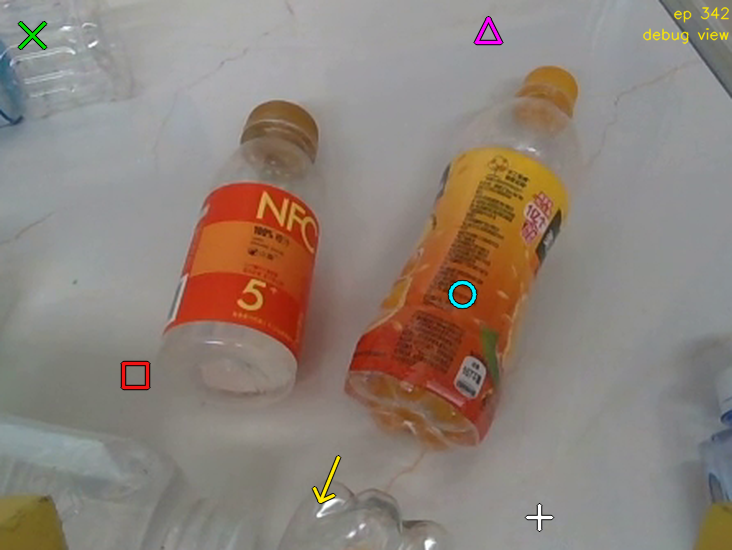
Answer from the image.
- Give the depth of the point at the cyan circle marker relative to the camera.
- 25.9cm
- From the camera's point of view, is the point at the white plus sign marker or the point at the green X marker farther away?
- the point at the green X marker
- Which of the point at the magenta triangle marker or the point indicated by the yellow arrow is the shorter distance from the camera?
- the point indicated by the yellow arrow
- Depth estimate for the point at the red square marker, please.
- 31.1cm
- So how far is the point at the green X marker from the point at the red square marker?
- 20.9cm
